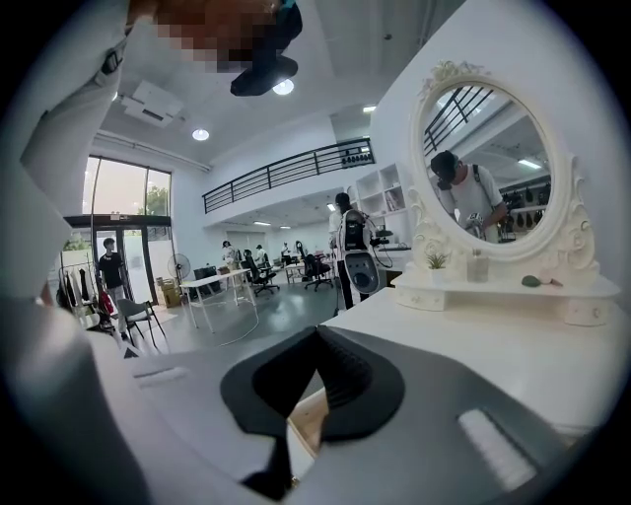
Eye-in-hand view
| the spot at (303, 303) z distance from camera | 100.2 in |
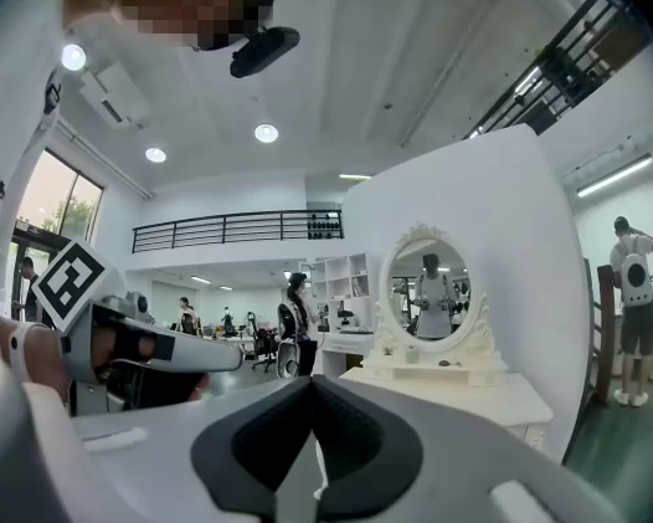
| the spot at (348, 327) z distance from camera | 113.3 in |
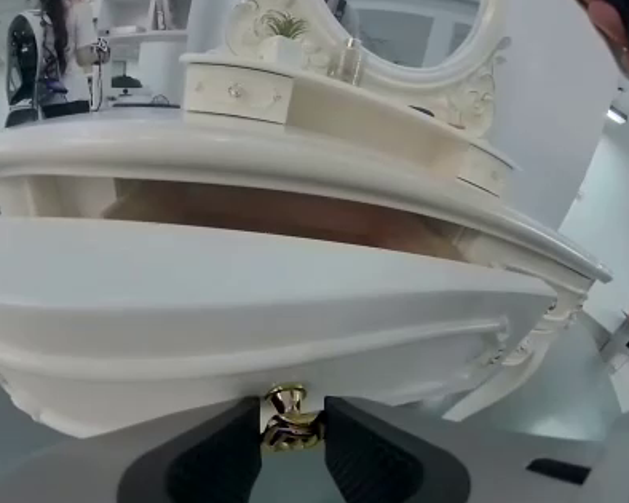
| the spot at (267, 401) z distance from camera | 3.6 in |
